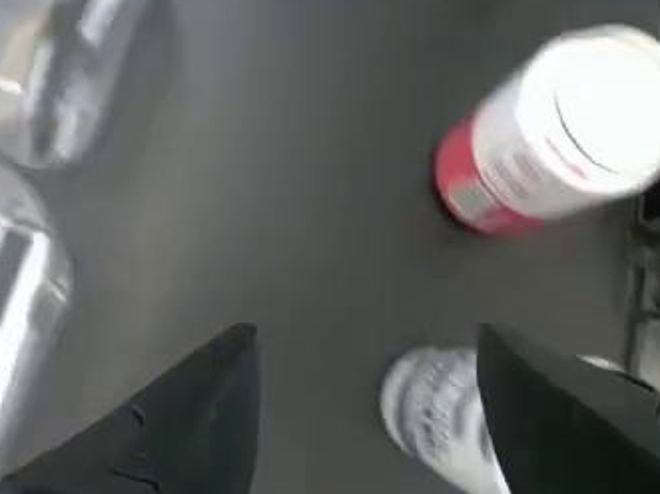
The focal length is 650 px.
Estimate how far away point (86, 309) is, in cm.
30.7
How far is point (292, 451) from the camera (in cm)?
31.6
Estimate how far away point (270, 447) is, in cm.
31.4
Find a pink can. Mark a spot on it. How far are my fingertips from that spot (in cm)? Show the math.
Where the fingertips would meet: at (370, 354), depth ~ 11.0 cm
Pink can: at (577, 132), depth ~ 24.1 cm
Ahead = object depth - fingertip depth = 24.1 - 11.0 = 13.1 cm
Right of the fingertips ~ 9.0 cm
Down from the fingertips ~ -6.0 cm
Straight-line distance = sqrt(ahead**2 + right**2 + down**2) = sqrt(13.1**2 + 9.0**2 + (-6.0)**2) = 17.0 cm
